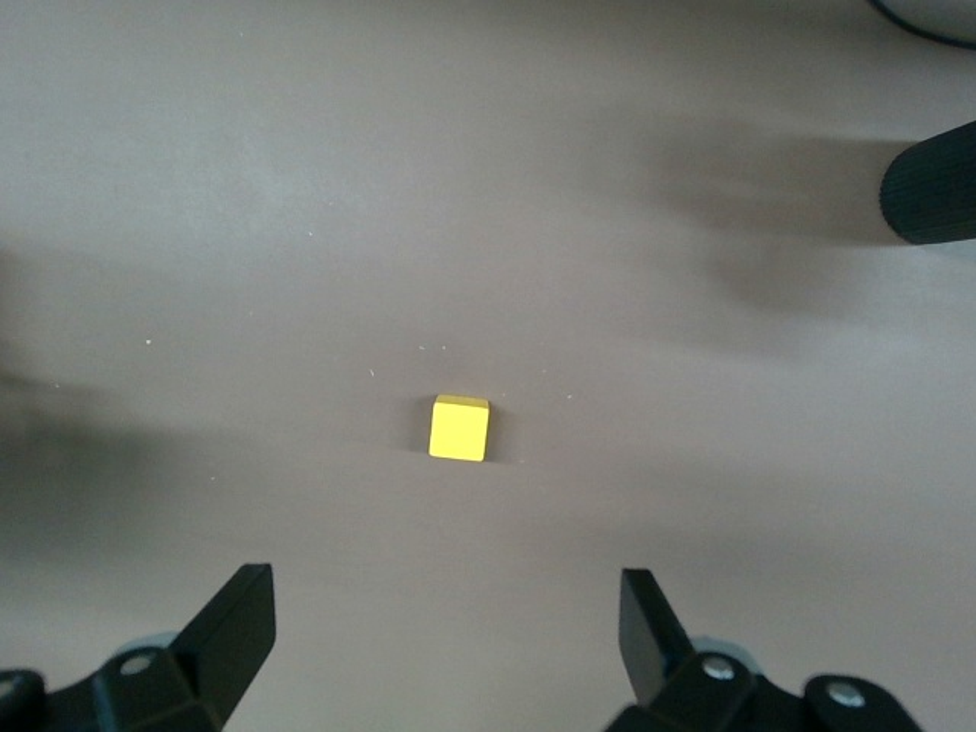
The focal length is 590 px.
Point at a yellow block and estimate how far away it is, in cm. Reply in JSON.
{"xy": [461, 429], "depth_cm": 51.4}
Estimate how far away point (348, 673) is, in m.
0.611
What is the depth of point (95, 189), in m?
0.554
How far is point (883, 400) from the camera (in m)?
0.574
